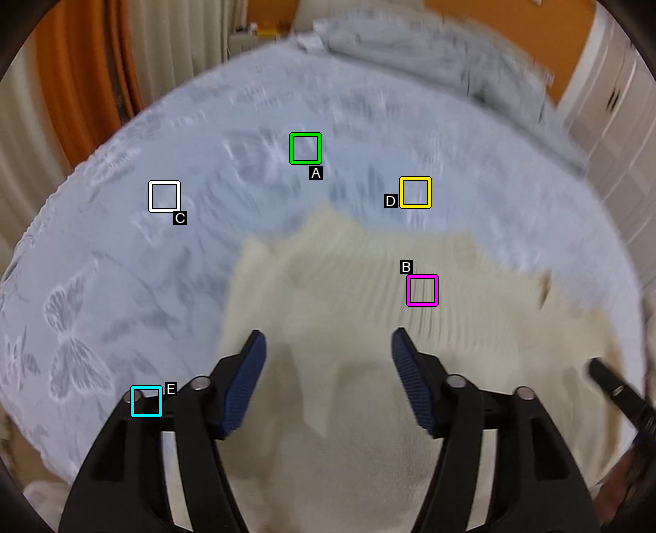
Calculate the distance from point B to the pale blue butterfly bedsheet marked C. 28.1 cm
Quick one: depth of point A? 30.6 cm
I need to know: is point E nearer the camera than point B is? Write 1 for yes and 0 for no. 1
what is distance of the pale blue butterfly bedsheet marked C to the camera 22.8 cm
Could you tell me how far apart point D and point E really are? 32.1 cm
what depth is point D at 29.4 cm
